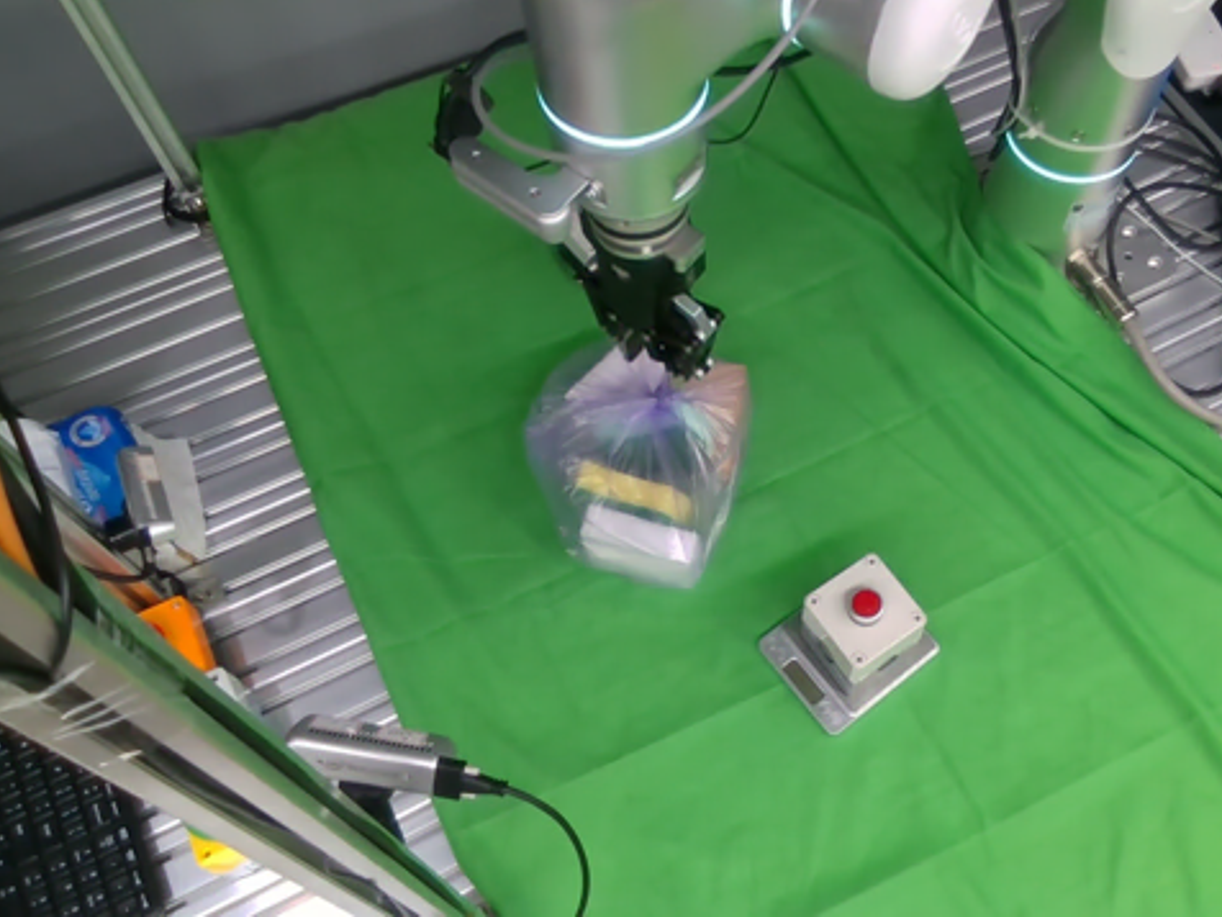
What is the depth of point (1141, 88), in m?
0.993
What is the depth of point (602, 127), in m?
0.663
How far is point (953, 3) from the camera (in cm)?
62.1
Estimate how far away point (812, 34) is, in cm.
65.6
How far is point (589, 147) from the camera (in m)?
0.690
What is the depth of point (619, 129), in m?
0.664
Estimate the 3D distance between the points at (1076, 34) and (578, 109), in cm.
48.8
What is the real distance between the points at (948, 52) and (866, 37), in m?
0.050
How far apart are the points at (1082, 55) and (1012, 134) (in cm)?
13.2
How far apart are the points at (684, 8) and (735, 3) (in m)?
0.037
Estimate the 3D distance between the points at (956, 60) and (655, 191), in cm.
19.2
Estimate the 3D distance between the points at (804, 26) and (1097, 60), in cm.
40.2
